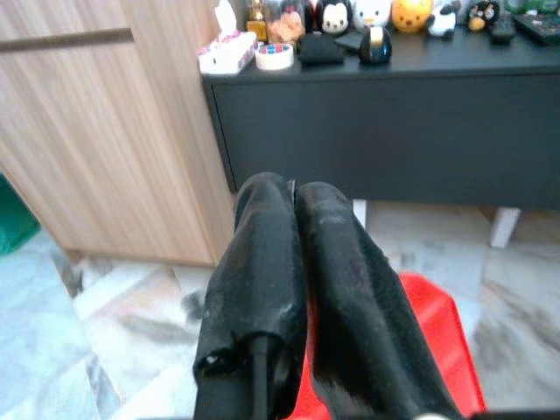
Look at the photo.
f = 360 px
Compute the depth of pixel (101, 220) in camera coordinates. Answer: 100.9 cm
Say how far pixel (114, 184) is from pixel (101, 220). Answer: 16.9 cm
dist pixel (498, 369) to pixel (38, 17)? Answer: 119.1 cm
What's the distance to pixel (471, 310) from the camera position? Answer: 90.3 cm
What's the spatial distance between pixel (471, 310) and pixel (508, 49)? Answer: 62.2 cm
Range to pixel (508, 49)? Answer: 74.9 cm
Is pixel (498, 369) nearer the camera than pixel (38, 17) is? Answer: No
